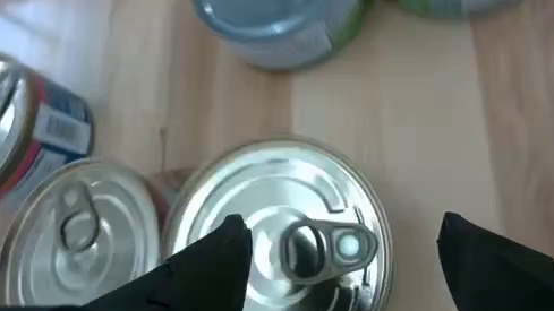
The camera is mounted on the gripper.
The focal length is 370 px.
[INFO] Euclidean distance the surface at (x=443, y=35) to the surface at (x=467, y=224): 0.12 m
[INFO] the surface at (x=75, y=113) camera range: 0.23 m
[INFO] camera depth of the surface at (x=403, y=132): 0.17 m
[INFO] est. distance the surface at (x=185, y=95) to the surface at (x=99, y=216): 0.09 m
